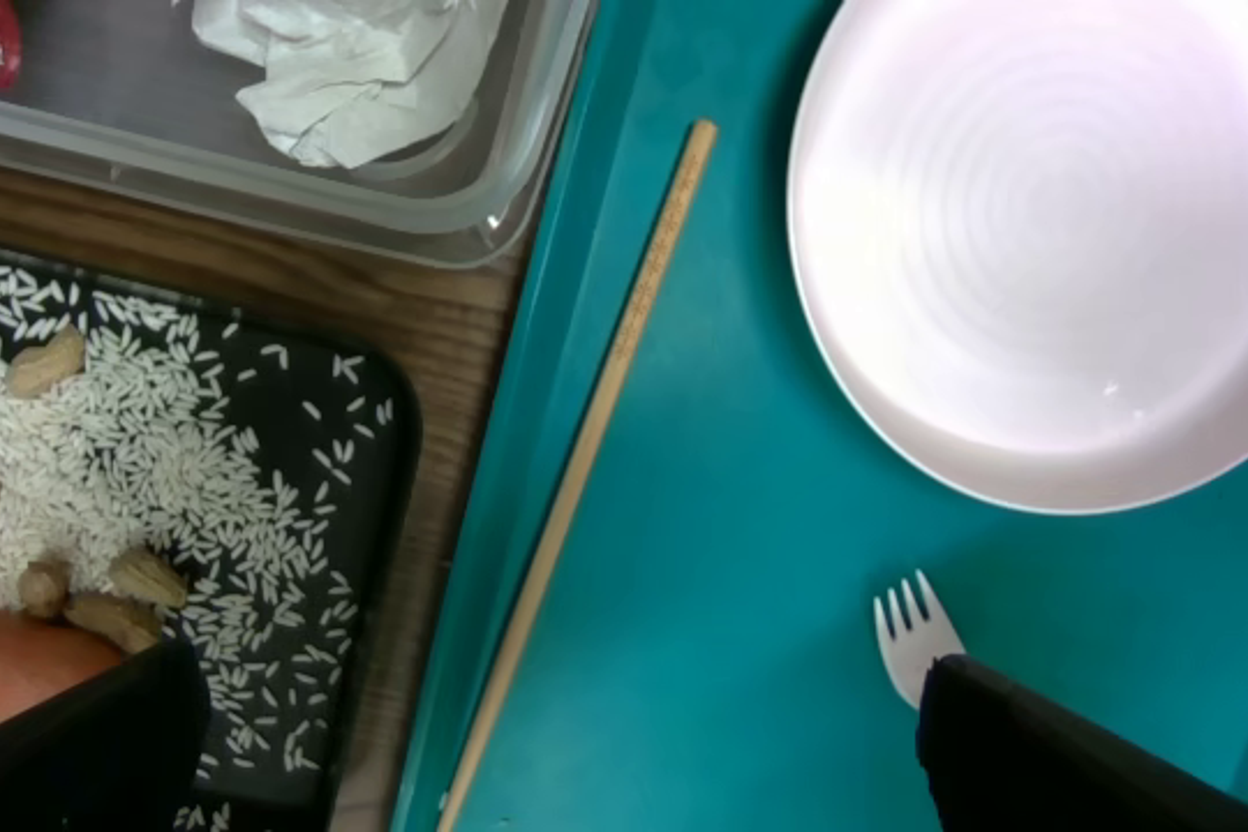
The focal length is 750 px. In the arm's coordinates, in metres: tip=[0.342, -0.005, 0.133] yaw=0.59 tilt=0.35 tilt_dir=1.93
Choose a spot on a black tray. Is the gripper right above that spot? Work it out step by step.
Black tray: at (340, 377)
Where the gripper would land: (526, 475)
Gap right in the picture ≈ -0.056 m
Gap up in the picture ≈ 0.029 m
Picture right, in the arm's axes = (cos(yaw), sin(yaw)) = (cos(0.59), sin(0.59)) = (0.831, 0.556)
Picture up, in the arm's axes = (-sin(yaw), cos(yaw)) = (-0.556, 0.831)
Move = gap right * picture right + gap up * picture up = -0.056 * (0.831, 0.556) + 0.029 * (-0.556, 0.831) = (-0.063, -0.007) m
Target = tip + move = (0.342, -0.005) + (-0.063, -0.007) = (0.279, -0.012) m
Distance to move = sqrt((-0.063)^2 + (-0.007)^2) = 0.063 m
Lined up (within 0.02 m)? 0.063 >= 0.02, so no
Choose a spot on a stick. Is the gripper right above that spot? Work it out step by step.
Stick: at (706, 135)
Where the gripper would land: (526, 475)
Gap right in the picture ≈ 0.051 m
Gap up in the picture ≈ 0.101 m
Picture right, in the arm's axes = (cos(yaw), sin(yaw)) = (cos(0.59), sin(0.59)) = (0.831, 0.556)
Picture up, in the arm's axes = (-sin(yaw), cos(yaw)) = (-0.556, 0.831)
Move = gap right * picture right + gap up * picture up = 0.051 * (0.831, 0.556) + 0.101 * (-0.556, 0.831) = (-0.014, 0.112) m
Target = tip + move = (0.342, -0.005) + (-0.014, 0.112) = (0.328, 0.107) m
Distance to move = sqrt((-0.014)^2 + 0.112^2) = 0.113 m
Lined up (within 0.02 m)? 0.113 >= 0.02, so no
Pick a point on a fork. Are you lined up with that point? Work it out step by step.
Fork: at (920, 639)
Where the gripper would land: (526, 475)
Gap right in the picture ≈ 0.127 m
Gap up in the picture ≈ -0.054 m
Picture right, in the arm's axes = (cos(yaw), sin(yaw)) = (cos(0.59), sin(0.59)) = (0.831, 0.556)
Picture up, in the arm's axes = (-sin(yaw), cos(yaw)) = (-0.556, 0.831)
Move = gap right * picture right + gap up * picture up = 0.127 * (0.831, 0.556) + (-0.054) * (-0.556, 0.831) = (0.136, 0.026) m
Target = tip + move = (0.342, -0.005) + (0.136, 0.026) = (0.478, 0.021) m
Distance to move = sqrt(0.136^2 + 0.026^2) = 0.138 m
Lined up (within 0.02 m)? 0.138 >= 0.02, so no
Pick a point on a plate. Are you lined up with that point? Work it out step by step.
Plate: at (1043, 158)
Where the gripper would land: (526, 475)
Gap right in the picture ≈ 0.155 m
Gap up in the picture ≈ 0.097 m
Picture right, in the arm's axes = (cos(yaw), sin(yaw)) = (cos(0.59), sin(0.59)) = (0.831, 0.556)
Picture up, in the arm's axes = (-sin(yaw), cos(yaw)) = (-0.556, 0.831)
Move = gap right * picture right + gap up * picture up = 0.155 * (0.831, 0.556) + 0.097 * (-0.556, 0.831) = (0.075, 0.167) m
Target = tip + move = (0.342, -0.005) + (0.075, 0.167) = (0.417, 0.162) m
Distance to move = sqrt(0.075^2 + 0.167^2) = 0.183 m
Lined up (within 0.02 m)? 0.183 >= 0.02, so no
